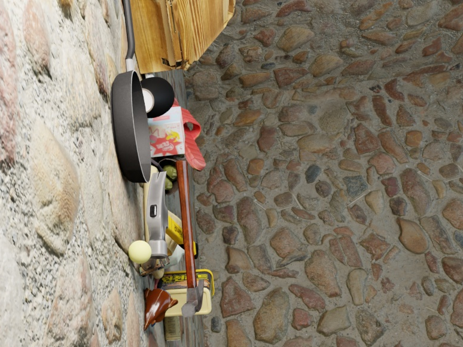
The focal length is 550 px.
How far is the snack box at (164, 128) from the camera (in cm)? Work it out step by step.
Edge pixels: (171, 107), (171, 156)
Real span ≈ 12.0 cm
Apparent span = 156 - 107 = 49 px
Depth = focal length · real span / apparent span = 550 · 12.0 / 49 = 134.7 cm
